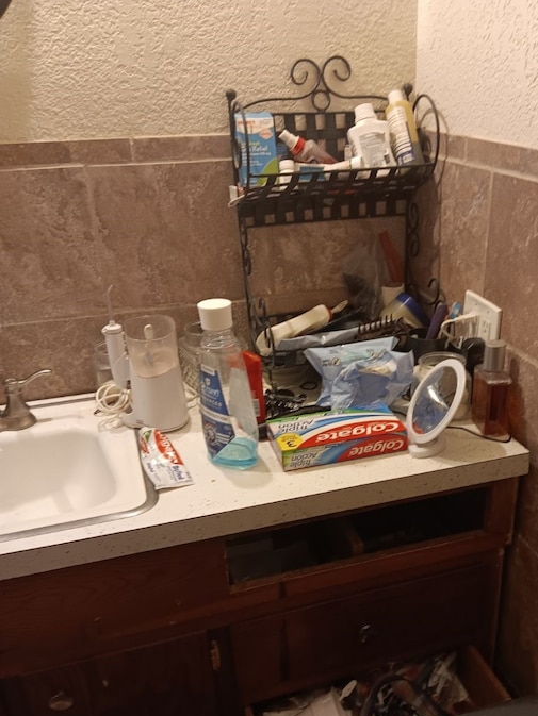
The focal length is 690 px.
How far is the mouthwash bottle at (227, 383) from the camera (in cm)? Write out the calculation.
Edges: (212, 298), (236, 468)
True size ≈ 26.2 cm
Size in the image = √((236 − 212)² + (468 − 298)²) = 172 px
Depth = focal length × true size ÷ size in the image = 690 × 26.2 ÷ 172 = 105.1 cm
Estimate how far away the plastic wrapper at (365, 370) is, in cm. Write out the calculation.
Edges: (312, 367), (412, 353)
True size ≈ 17.1 cm
Size in the image = √((412 − 312)² + (367 − 353)²) = 101 px
Depth = focal length × true size ÷ size in the image = 690 × 17.1 ÷ 101 = 116.8 cm
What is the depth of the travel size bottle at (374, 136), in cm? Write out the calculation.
Edges: (363, 103), (375, 168)
True size ≈ 11.5 cm
Size in the image = √((375 − 363)² + (168 − 103)²) = 66 px
Depth = focal length × true size ÷ size in the image = 690 × 11.5 ÷ 66 = 120.2 cm
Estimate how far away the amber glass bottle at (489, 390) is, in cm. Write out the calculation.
Edges: (493, 340), (490, 438)
True size ≈ 15.5 cm
Size in the image = √((493 − 490)² + (438 − 340)²) = 98 px
Depth = focal length × true size ÷ size in the image = 690 × 15.5 ÷ 98 = 109.1 cm
